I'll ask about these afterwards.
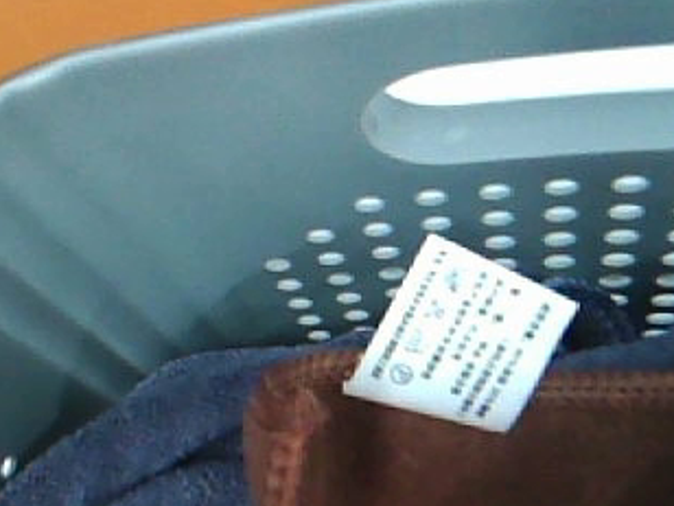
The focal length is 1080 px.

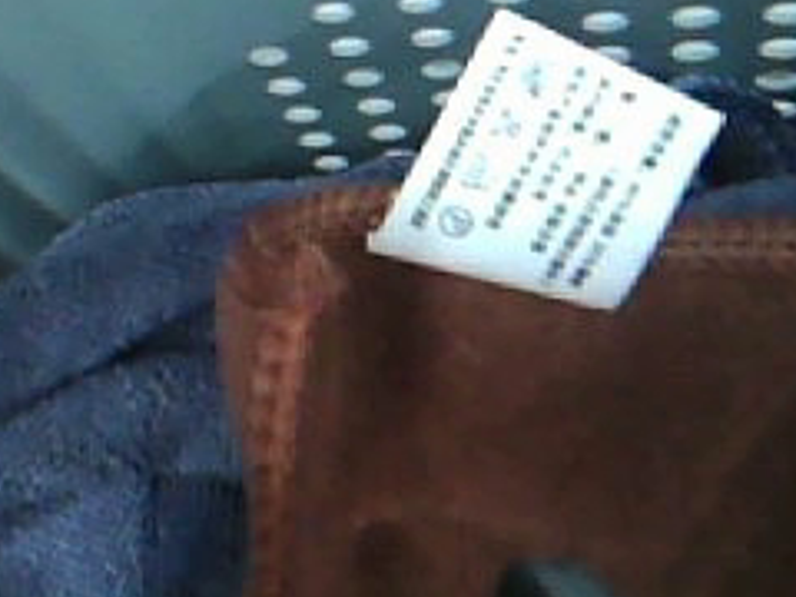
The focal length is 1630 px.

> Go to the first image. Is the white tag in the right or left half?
right
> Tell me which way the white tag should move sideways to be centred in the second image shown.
left
